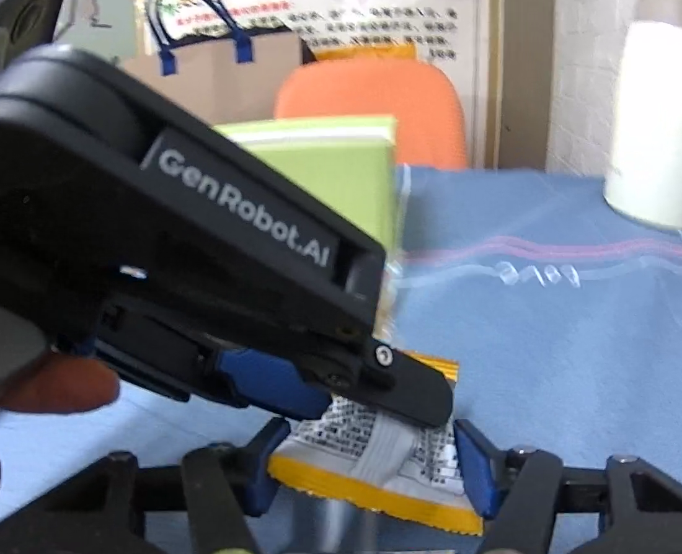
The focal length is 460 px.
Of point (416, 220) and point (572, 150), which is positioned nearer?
point (416, 220)

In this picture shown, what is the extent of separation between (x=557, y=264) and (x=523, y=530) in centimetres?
30.9

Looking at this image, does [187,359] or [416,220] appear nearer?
[187,359]

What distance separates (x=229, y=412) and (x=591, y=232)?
0.357 meters

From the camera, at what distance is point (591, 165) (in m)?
0.812

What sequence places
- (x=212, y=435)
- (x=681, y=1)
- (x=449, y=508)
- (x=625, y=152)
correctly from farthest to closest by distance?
(x=625, y=152), (x=681, y=1), (x=212, y=435), (x=449, y=508)

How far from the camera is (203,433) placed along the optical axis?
20.1 centimetres

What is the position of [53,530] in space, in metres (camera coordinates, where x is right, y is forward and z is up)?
(-0.045, 0.053, -0.037)

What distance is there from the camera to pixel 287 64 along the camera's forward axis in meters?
0.918

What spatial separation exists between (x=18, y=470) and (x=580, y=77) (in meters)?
1.076

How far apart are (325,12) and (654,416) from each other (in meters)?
1.157

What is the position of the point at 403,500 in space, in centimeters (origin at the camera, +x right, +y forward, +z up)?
(1.8, 12.1, -6.4)

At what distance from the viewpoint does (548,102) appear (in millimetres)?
1052

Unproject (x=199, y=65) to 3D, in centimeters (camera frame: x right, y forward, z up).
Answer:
(-31.6, 91.6, 47.2)

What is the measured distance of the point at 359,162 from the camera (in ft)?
0.971

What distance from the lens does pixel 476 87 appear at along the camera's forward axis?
1083 mm

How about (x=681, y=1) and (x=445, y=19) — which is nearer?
(x=681, y=1)

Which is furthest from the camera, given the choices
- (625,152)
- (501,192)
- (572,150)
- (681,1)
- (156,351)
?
(572,150)

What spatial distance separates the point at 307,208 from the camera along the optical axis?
71 mm

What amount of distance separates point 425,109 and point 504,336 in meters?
0.654

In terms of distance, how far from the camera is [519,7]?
0.952m

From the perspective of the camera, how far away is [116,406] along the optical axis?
22.1cm

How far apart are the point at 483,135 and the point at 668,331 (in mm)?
994
